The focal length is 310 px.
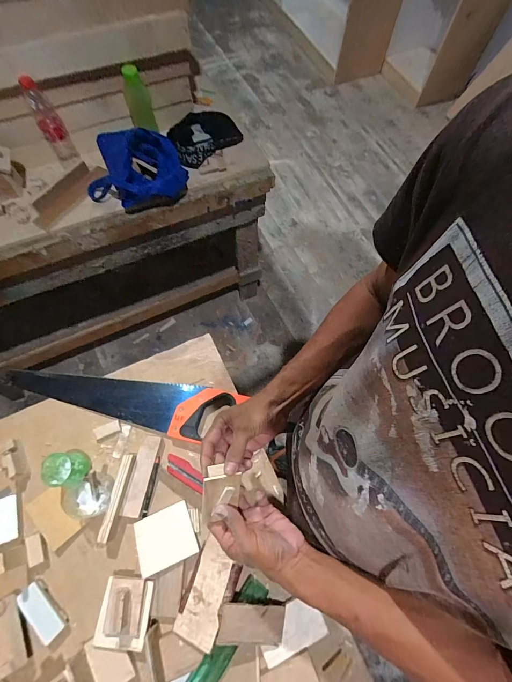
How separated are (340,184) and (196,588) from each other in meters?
1.970

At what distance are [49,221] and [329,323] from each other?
0.833 m

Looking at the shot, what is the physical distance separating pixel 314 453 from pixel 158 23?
1043 millimetres

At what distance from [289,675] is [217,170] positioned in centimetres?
113.1

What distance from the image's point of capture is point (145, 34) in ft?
2.613

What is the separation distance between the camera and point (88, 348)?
1.475 meters

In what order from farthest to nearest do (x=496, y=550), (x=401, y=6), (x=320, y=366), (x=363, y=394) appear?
(x=401, y=6) > (x=320, y=366) > (x=363, y=394) > (x=496, y=550)

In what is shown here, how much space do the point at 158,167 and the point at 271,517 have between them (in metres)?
0.901

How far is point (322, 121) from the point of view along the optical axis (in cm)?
199.5

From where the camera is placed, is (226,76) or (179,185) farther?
(226,76)

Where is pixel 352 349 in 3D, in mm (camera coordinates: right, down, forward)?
(137, 13, 445)

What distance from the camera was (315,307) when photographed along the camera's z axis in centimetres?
157.5

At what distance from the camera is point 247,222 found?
1128 mm

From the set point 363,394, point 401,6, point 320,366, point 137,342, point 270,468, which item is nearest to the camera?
point 363,394

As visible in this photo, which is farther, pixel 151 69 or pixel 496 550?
pixel 151 69

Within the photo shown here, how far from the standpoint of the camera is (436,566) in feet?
0.782

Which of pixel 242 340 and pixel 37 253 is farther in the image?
pixel 242 340

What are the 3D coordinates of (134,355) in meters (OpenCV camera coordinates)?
(-0.569, 0.069, 1.461)

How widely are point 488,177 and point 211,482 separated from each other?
40.4cm

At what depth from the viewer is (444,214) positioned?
0.218 meters

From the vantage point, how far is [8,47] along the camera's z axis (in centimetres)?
71.5

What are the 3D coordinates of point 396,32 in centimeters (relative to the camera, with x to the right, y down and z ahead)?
(91.3, -200.5, 203.1)

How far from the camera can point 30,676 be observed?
18.91 inches
